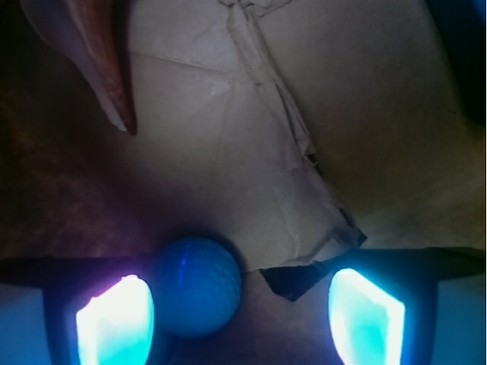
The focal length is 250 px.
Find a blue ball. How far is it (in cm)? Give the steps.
Pixel: (199, 285)
Opposite edges: (187, 238), (205, 334)
Apparent size = √((205 − 187)² + (334 − 238)²) = 98 px
Actual size ≈ 3.9 cm
Distance from the camera = focal length × actual size ÷ apparent size = 250 × 3.9 ÷ 98 = 9.9 cm
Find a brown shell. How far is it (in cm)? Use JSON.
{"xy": [92, 53], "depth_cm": 7.5}
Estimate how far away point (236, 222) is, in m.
0.11
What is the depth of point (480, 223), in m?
0.10
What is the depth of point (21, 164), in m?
0.09
